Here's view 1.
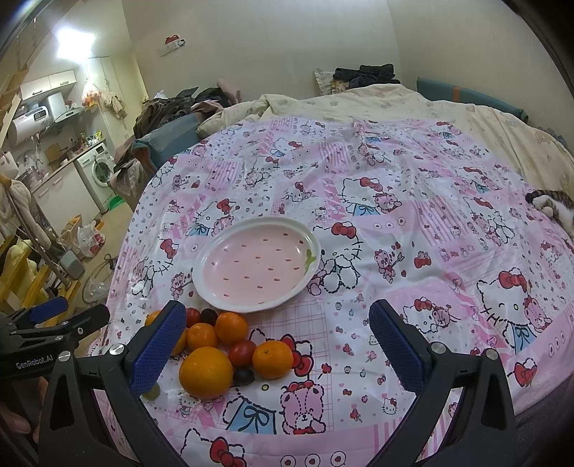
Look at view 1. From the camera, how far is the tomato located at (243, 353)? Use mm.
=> approx. 225 millimeters
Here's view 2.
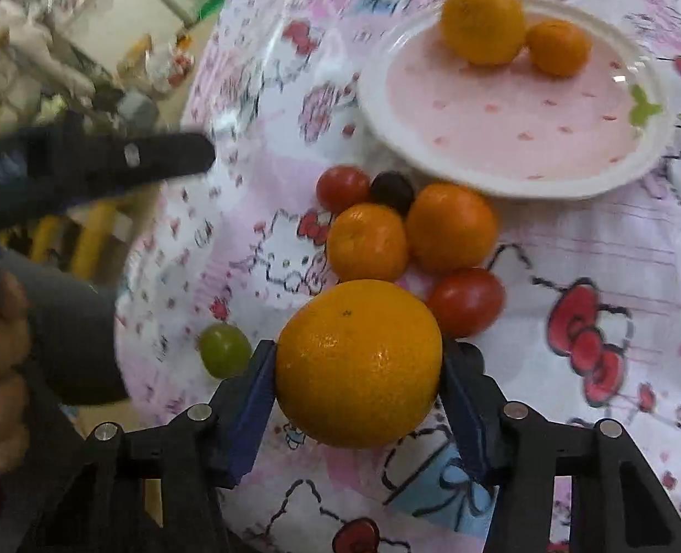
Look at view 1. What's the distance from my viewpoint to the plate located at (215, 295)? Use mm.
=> approx. 298 millimeters
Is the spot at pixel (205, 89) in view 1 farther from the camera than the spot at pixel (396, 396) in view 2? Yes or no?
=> yes
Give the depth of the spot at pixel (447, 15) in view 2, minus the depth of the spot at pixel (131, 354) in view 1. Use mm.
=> 100 millimeters
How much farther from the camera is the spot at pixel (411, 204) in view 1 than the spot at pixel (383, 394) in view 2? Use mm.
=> 243 millimeters
